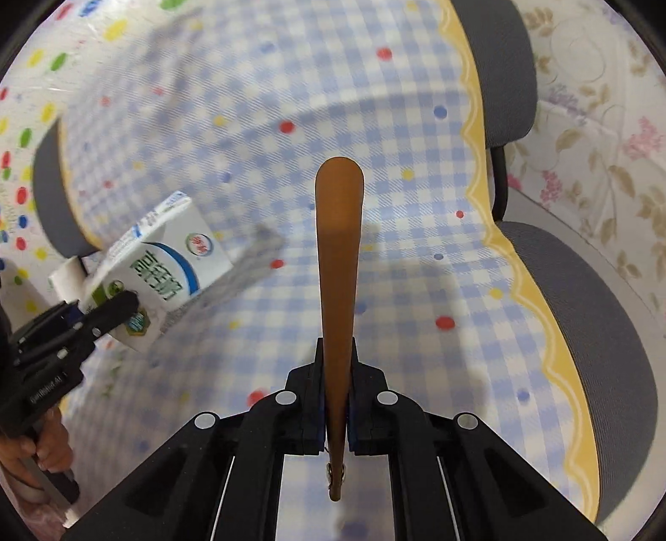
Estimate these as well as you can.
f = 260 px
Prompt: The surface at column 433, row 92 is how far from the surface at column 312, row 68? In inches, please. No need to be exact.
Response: About 5 inches apart.

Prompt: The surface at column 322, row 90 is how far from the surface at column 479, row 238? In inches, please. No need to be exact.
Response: About 9 inches apart.

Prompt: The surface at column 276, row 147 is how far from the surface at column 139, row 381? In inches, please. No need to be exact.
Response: About 11 inches apart.

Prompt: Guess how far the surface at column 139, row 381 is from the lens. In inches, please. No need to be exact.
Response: About 7 inches from the camera.

